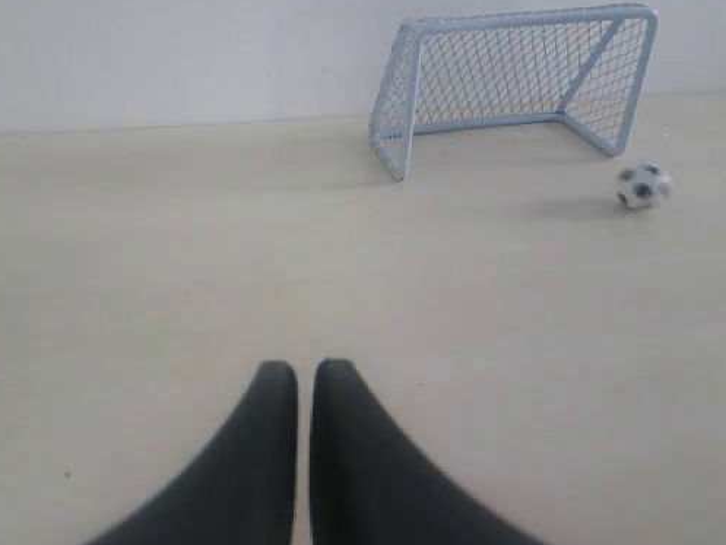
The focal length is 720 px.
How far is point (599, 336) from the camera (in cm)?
42.1
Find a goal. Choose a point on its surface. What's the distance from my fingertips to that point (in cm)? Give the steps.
Where the fingertips would meet: pixel (317, 447), depth ≈ 12.0 cm
Goal: pixel (522, 19), depth ≈ 57.3 cm
Forward = object depth - fingertip depth = 57.3 - 12.0 = 45.3 cm
Right of the fingertips ≈ 16.9 cm
Down from the fingertips ≈ -21.8 cm
Total distance = sqrt(forward^2 + right^2 + down^2) = sqrt(45.3^2 + 16.9^2 + (-21.8)^2) = 53.0 cm
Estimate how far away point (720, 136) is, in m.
0.67
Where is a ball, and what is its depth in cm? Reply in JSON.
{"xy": [642, 186], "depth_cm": 52.4}
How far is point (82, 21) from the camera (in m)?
0.64
